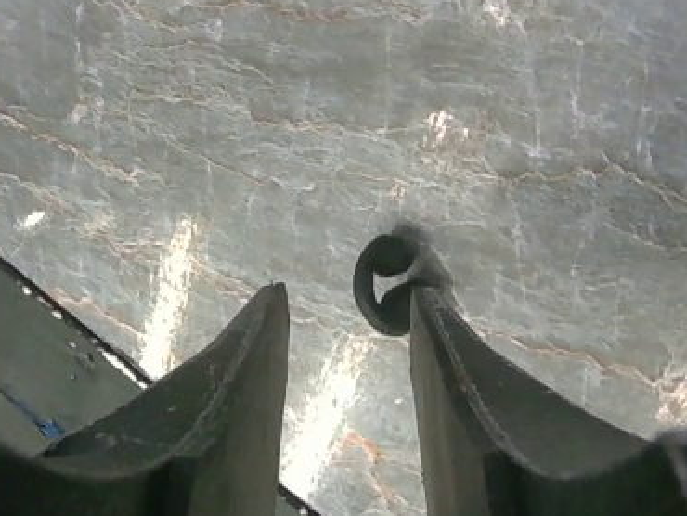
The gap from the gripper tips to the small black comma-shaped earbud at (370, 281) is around 0.060 m.
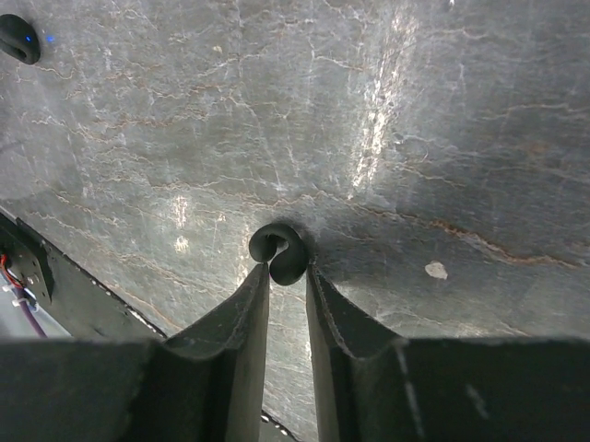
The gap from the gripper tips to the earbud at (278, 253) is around 0.011 m.
